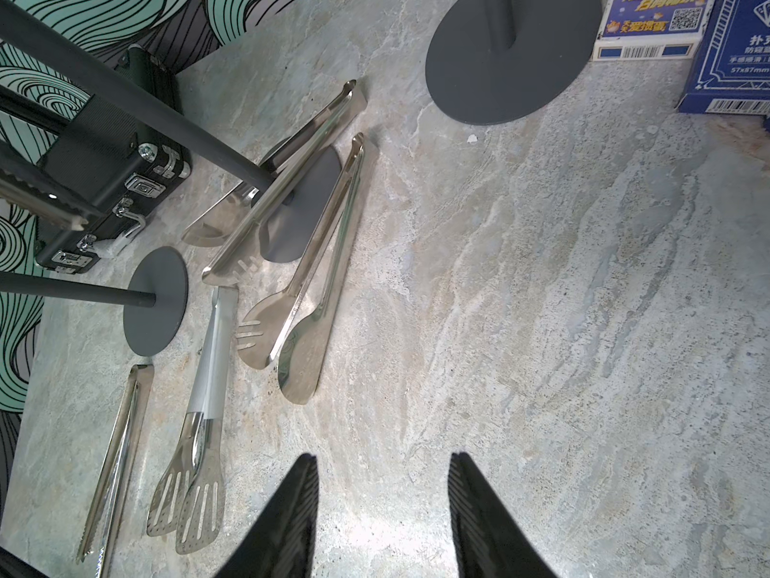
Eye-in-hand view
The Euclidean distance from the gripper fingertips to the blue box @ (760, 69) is 0.304 m.
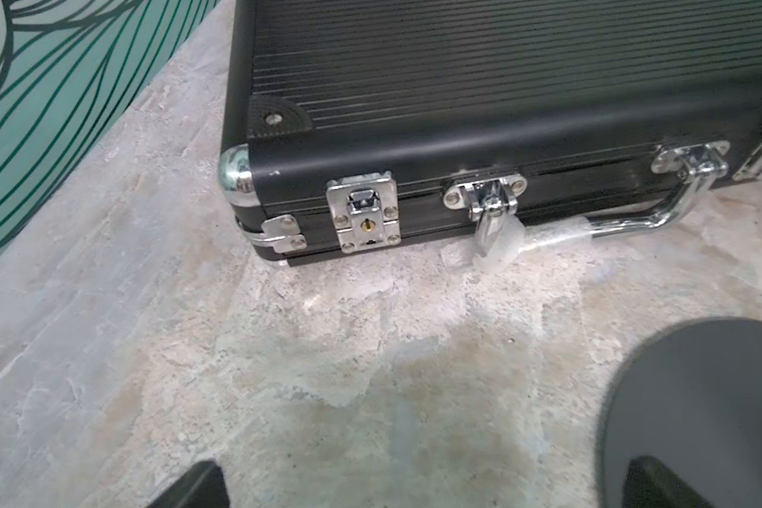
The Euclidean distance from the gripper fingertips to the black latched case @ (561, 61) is 0.167 m.
